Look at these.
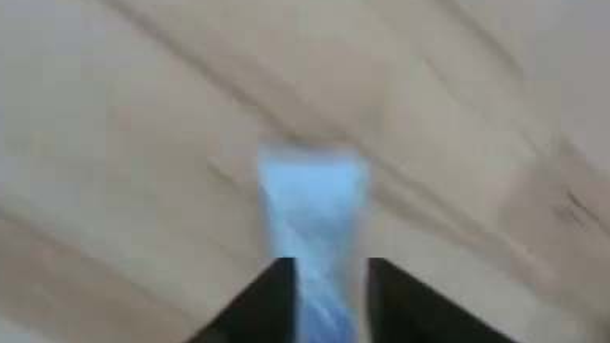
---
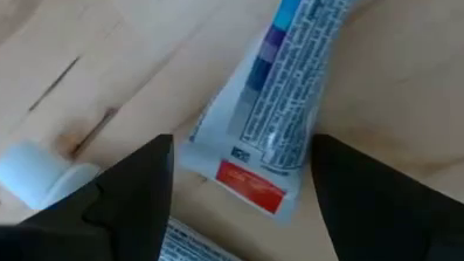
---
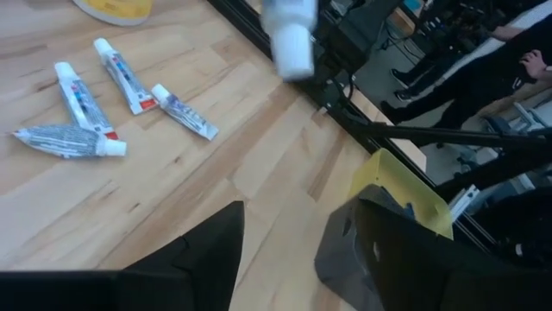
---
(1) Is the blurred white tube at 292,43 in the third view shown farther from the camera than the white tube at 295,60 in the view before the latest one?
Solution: yes
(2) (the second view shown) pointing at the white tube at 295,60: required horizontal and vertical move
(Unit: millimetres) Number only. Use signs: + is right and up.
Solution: 9, 31
